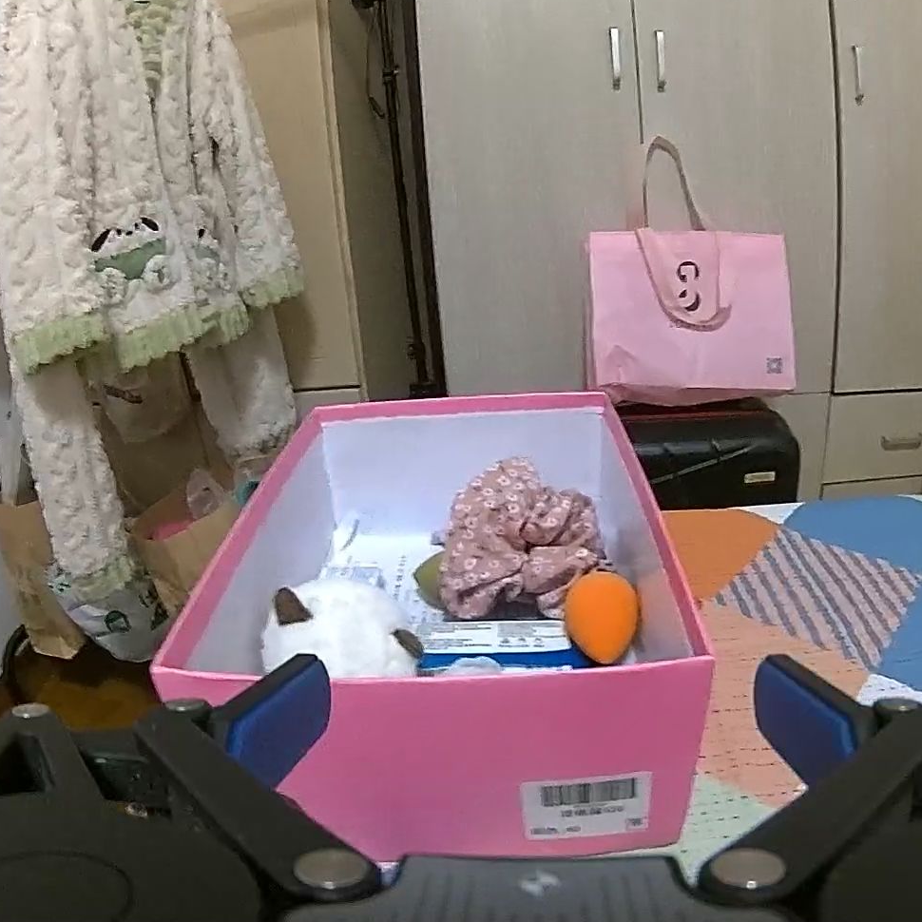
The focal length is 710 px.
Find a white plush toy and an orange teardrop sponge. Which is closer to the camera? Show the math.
White plush toy: at (350, 624), depth ≈ 30.5 cm
Orange teardrop sponge: at (599, 603), depth ≈ 36.2 cm
Compare the depths: 30.5 < 36.2
Closer: white plush toy
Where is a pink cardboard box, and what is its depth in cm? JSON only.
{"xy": [419, 766], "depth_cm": 23.9}
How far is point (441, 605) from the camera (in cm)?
43.1
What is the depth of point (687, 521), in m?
0.529
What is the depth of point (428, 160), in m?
1.006
